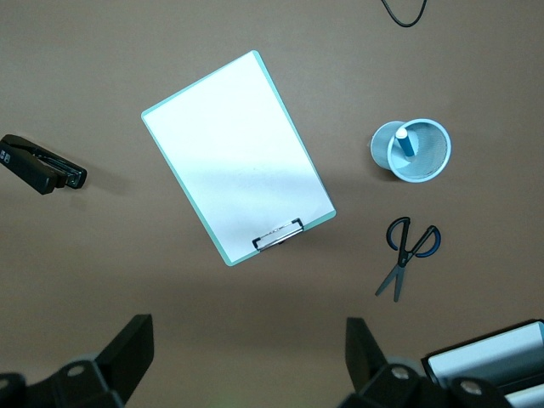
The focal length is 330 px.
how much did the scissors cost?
i can't tell the price of the scissors from a photo.
How far is the blue marker located at 405,141 away from the spot at 282,139?
~0.196 metres
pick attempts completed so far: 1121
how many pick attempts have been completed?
1121 pick attempts
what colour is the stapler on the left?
the stapler is black.
How far from the camera would you say the blue marker located at 405,141 is?
~0.465 metres
Of the two, the spot at 138,339 and the spot at 218,60, which is closest to the camera?
the spot at 138,339
The spot at 189,392 closer than 1 metre to the lens?
yes
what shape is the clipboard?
the clipboard is rectangular.
